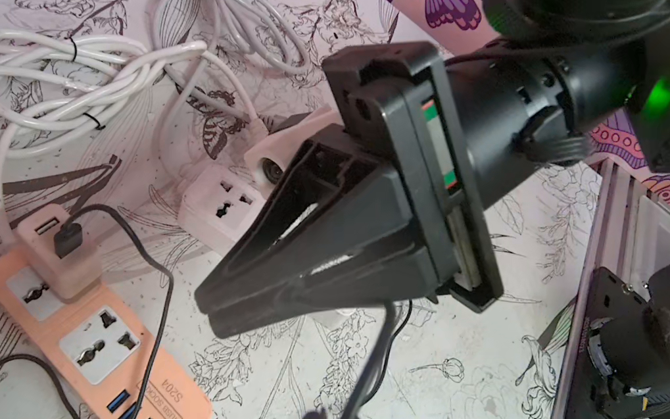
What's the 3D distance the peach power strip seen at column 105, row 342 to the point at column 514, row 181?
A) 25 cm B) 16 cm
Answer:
A)
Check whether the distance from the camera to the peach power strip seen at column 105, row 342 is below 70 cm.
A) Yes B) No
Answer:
A)
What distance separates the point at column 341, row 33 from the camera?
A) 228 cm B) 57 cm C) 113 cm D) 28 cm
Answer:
B)
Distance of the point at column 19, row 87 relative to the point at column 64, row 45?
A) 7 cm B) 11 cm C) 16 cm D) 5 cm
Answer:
D)
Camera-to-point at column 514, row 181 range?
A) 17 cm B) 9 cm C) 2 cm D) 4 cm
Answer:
A)
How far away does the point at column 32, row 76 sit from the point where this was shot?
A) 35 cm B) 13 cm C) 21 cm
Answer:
A)
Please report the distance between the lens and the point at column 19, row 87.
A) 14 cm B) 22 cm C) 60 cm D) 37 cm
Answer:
D)
